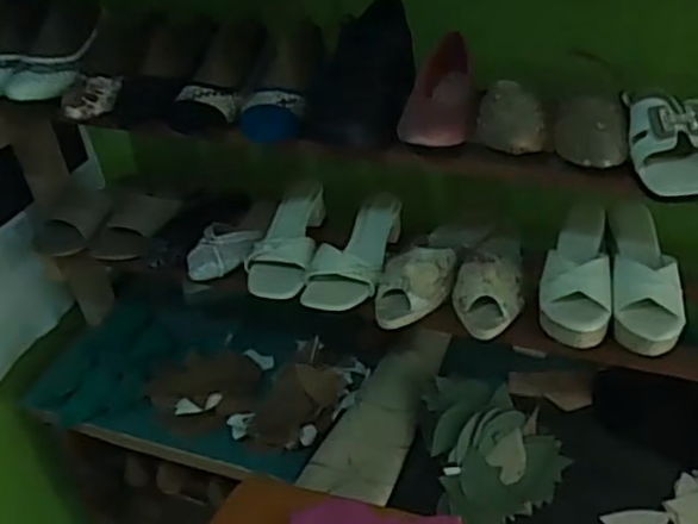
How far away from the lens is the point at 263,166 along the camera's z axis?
1277 millimetres

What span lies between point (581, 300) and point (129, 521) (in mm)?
1028

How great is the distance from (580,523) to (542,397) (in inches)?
8.07

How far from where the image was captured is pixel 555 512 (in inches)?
45.42

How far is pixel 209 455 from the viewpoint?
44.87 inches

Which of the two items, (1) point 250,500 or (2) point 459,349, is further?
(2) point 459,349

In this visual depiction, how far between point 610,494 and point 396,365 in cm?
38.7

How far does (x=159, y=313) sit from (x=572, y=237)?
0.782m

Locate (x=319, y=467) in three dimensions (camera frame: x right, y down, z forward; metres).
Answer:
(-0.040, 0.283, 1.021)

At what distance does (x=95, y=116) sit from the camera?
897 millimetres

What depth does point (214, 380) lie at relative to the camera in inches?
47.59

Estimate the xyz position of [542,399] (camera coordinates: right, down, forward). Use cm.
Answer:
(29.4, 20.9, 112.7)

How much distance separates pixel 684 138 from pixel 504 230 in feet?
1.158

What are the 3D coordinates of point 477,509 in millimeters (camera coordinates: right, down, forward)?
(169, 325, 975)

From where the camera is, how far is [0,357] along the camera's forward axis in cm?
124.9

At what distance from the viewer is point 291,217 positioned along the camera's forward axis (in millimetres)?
1086

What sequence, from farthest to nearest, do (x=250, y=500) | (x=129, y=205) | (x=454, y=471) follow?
(x=129, y=205) > (x=454, y=471) > (x=250, y=500)

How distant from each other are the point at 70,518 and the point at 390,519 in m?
0.794

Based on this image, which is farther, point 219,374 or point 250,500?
point 219,374

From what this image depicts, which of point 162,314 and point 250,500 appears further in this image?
point 162,314

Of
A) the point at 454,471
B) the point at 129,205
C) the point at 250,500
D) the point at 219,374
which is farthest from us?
the point at 219,374

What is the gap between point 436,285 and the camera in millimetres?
940

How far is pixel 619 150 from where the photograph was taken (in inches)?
29.91
